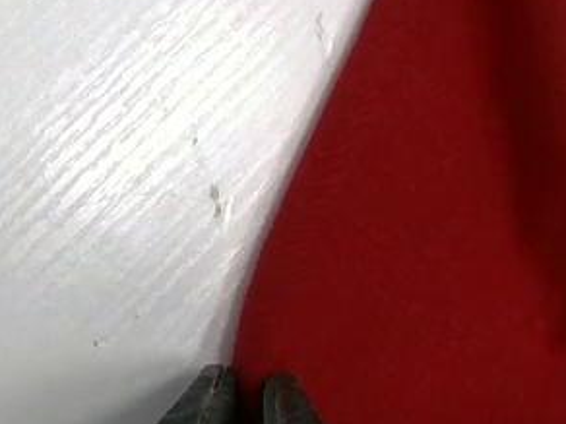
Operator: Is the camera closer to pixel [264, 55] than to pixel [6, 241]? Yes or no?
Robot: No.
Operator: How far into the scene is pixel [220, 82], counting from the camera in metres? Reply in plain English.
Robot: That's 0.153 m.
Operator: Camera-to-pixel [400, 215] range in metres? Reply in plain English.
Robot: Close to 0.164 m.
Operator: Quick one: depth of pixel [148, 86] in metres? Reply in plain English.
Robot: That's 0.147 m.
